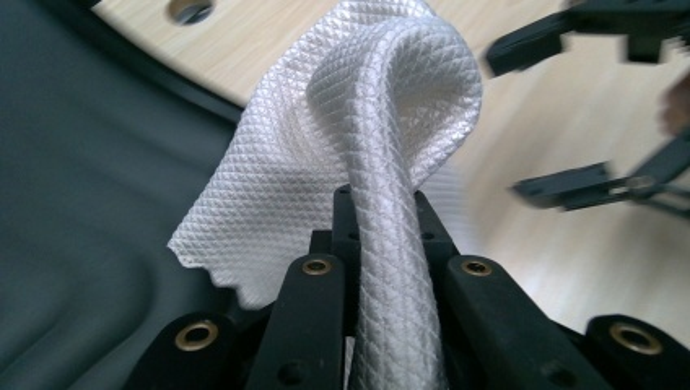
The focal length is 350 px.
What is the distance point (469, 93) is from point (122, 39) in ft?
1.217

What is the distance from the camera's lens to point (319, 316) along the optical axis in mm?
60

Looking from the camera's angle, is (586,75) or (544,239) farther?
(586,75)

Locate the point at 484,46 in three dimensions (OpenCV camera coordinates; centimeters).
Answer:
(13.5, -14.5, 34.0)

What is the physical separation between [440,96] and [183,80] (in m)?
0.288

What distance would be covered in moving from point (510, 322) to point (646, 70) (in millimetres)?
397

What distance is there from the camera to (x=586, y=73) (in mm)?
328

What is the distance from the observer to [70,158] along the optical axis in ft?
0.974

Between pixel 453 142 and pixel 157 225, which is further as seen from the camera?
pixel 157 225

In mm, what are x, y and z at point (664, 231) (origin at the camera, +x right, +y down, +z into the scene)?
(248, 28, 271)

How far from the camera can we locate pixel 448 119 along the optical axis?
0.408 feet

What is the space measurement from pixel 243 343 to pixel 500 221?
25.3 centimetres

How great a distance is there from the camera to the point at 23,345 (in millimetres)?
240

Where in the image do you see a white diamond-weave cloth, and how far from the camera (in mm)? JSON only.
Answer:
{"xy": [366, 147], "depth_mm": 87}

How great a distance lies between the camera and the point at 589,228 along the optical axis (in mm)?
273

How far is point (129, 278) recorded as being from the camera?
0.852 feet

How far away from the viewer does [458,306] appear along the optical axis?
0.067 meters

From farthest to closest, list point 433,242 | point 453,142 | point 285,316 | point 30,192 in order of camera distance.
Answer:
point 30,192 → point 453,142 → point 433,242 → point 285,316
